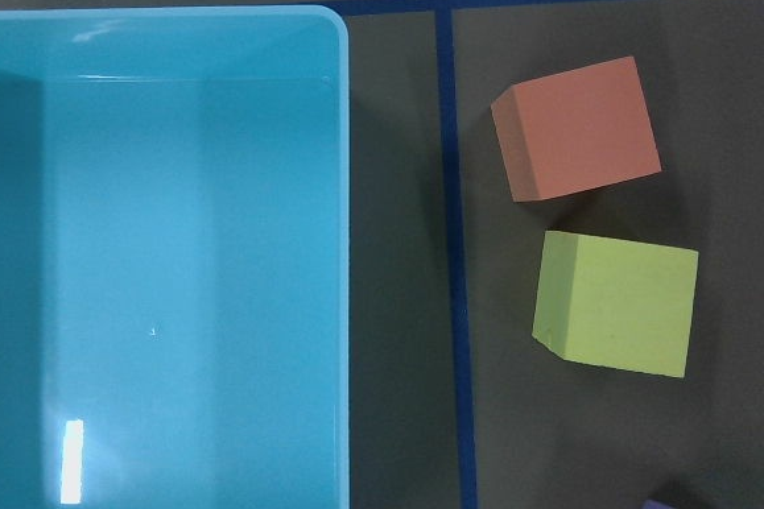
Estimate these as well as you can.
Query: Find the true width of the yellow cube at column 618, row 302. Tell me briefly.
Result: The real-world width of the yellow cube at column 618, row 302 is close to 8 centimeters.
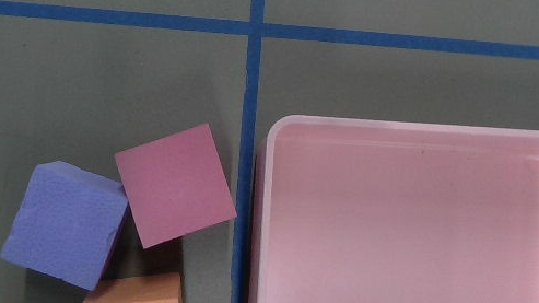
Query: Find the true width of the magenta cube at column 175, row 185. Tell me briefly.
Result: The real-world width of the magenta cube at column 175, row 185 is close to 6 centimeters.
